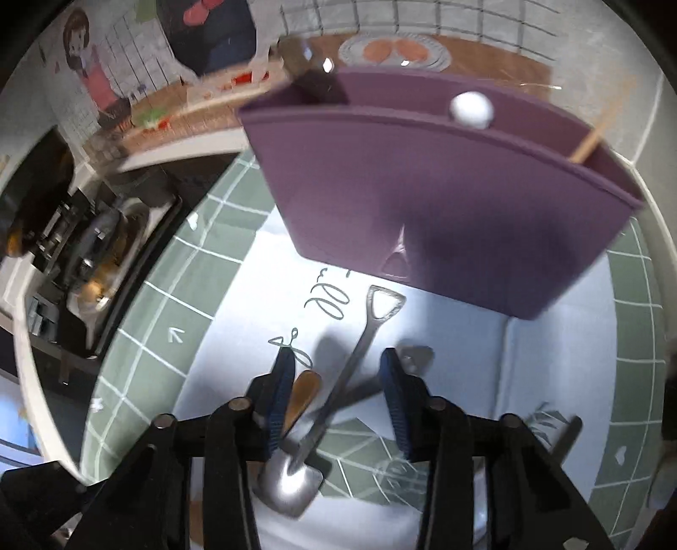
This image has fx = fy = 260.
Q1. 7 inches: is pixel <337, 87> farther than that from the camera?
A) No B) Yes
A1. A

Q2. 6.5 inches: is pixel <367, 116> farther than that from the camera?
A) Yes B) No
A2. B

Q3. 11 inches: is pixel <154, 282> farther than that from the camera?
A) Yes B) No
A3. B

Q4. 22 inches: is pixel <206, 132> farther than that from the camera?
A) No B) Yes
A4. A

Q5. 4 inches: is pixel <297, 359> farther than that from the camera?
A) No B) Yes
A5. B

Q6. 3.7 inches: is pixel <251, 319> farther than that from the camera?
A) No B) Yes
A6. B

